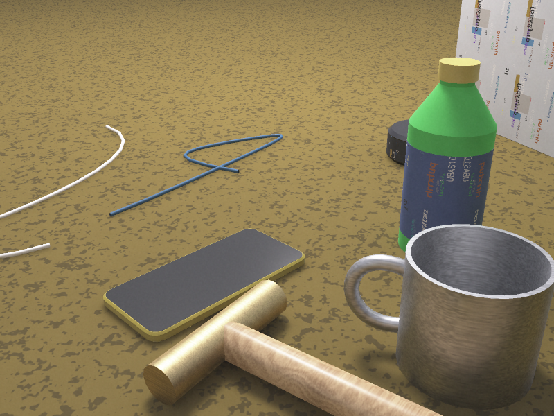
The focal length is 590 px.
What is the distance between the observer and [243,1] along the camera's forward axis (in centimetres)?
207.4

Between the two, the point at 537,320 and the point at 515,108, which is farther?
the point at 515,108

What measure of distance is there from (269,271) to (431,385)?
0.161 m

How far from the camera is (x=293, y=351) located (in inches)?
13.83

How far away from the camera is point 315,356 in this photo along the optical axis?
386mm

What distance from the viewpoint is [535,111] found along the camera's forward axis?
27.91 inches

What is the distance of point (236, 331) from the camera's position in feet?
1.209

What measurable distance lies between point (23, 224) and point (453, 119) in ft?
1.301

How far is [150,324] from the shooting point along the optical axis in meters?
0.404

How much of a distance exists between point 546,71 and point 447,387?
18.90 inches

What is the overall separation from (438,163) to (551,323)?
139mm

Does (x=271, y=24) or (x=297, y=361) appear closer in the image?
(x=297, y=361)

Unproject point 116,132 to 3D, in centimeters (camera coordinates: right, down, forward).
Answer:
(-21.4, -10.1, 79.3)

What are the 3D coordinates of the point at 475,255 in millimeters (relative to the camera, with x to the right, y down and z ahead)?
(130, 31, 389)

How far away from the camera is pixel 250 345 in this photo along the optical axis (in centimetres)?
35.9

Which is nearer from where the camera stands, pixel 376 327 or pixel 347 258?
pixel 376 327

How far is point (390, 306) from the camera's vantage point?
1.423 feet
